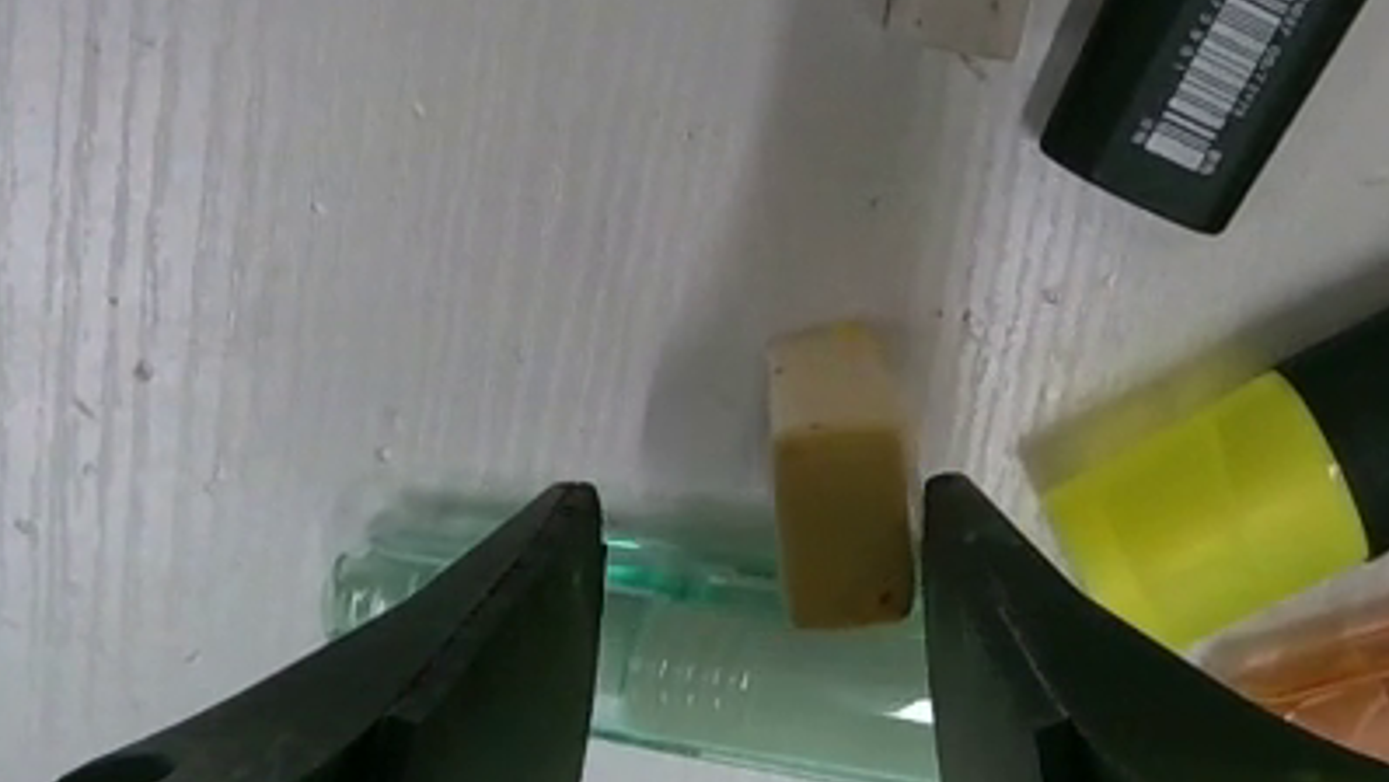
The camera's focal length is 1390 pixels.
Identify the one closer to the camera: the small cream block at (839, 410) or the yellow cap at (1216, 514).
The small cream block is closest.
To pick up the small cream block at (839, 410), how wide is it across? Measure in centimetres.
1.3 cm or so.
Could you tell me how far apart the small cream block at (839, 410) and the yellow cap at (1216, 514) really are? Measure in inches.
roughly 2.0 in
